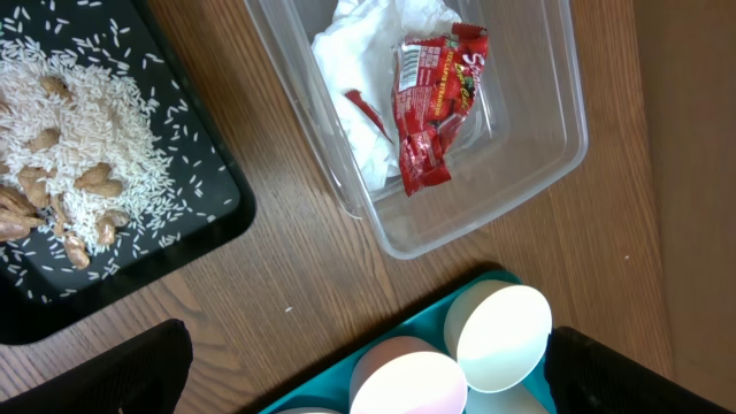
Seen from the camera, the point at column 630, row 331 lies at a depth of 0.54 meters.
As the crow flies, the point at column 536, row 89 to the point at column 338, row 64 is 0.16 meters.
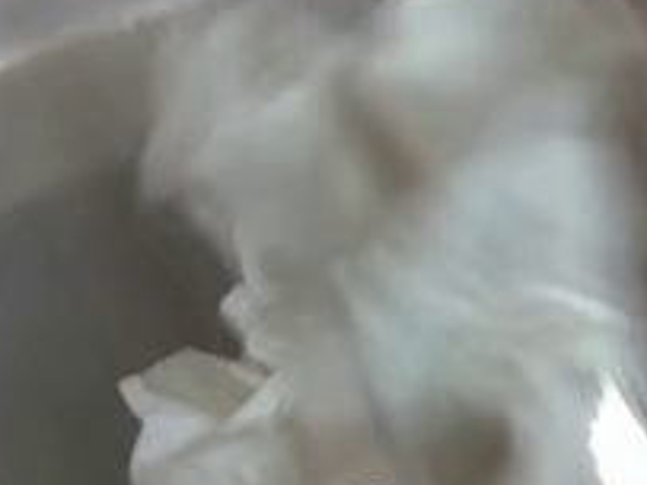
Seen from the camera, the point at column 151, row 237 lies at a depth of 0.28 meters.
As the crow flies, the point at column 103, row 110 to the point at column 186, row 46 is 0.03 meters.
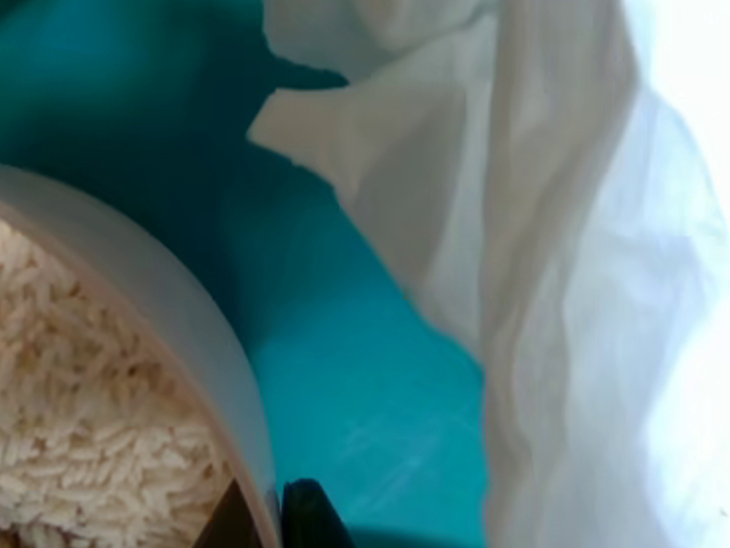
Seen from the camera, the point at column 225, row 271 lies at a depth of 0.12 meters.
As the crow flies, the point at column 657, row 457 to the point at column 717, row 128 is 0.05 meters.
